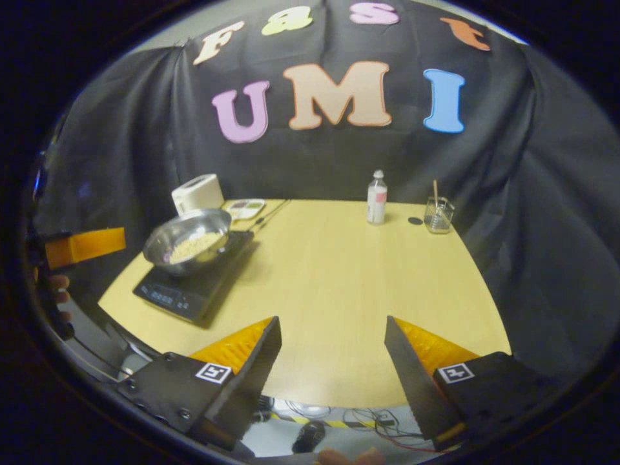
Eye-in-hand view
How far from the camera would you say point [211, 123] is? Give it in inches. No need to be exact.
29 inches
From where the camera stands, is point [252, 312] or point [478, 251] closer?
point [252, 312]
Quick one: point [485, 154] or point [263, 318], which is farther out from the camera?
point [485, 154]
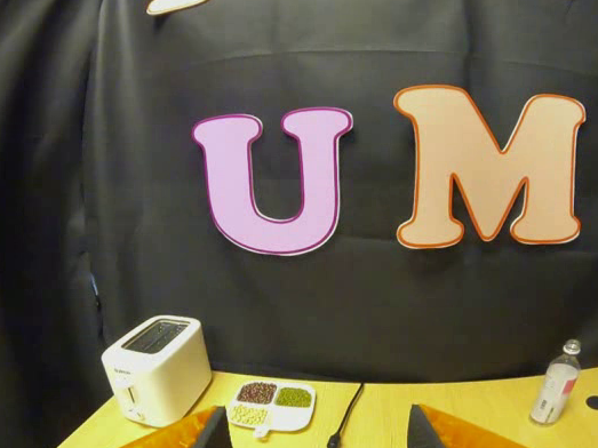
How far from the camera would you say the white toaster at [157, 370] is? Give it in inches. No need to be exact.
21 inches
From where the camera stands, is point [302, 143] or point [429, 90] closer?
point [429, 90]
